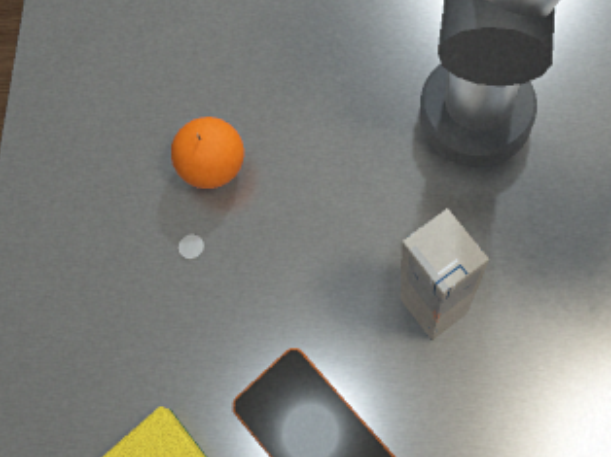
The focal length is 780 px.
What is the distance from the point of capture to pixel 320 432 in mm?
663

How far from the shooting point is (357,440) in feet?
2.158

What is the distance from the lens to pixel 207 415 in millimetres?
686

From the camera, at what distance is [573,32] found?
2.497 ft

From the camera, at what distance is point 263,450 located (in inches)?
26.21
